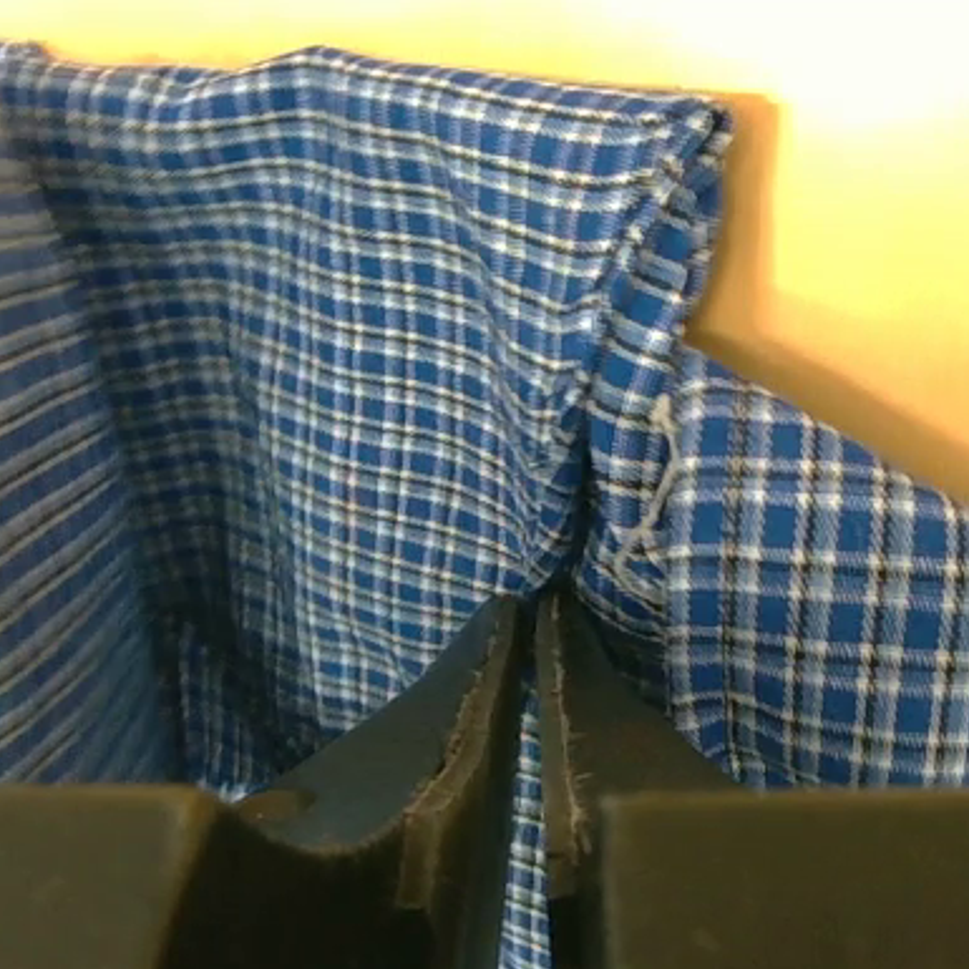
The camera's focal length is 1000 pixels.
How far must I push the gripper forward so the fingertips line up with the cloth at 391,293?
Around 28 millimeters.
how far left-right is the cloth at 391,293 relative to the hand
19 millimeters left.
